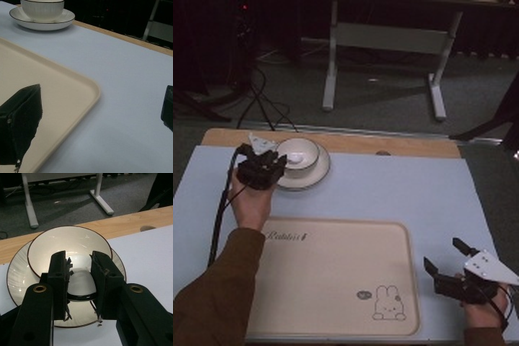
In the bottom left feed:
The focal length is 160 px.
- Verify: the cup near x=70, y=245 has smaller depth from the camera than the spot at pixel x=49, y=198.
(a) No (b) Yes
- b
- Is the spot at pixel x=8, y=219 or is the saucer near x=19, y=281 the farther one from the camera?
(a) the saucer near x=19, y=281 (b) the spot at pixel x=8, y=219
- b
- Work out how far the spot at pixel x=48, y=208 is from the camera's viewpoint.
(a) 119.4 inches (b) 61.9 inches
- b
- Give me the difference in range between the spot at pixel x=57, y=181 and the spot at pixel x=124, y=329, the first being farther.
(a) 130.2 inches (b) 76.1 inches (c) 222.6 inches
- b
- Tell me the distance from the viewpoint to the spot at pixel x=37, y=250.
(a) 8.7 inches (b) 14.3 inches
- a
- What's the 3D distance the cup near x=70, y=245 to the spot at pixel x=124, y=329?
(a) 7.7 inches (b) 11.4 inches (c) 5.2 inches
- a
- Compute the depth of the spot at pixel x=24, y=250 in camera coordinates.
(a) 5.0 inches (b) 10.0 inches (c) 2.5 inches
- b
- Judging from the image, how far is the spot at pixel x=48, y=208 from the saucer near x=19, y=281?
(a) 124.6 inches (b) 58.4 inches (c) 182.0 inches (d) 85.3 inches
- b
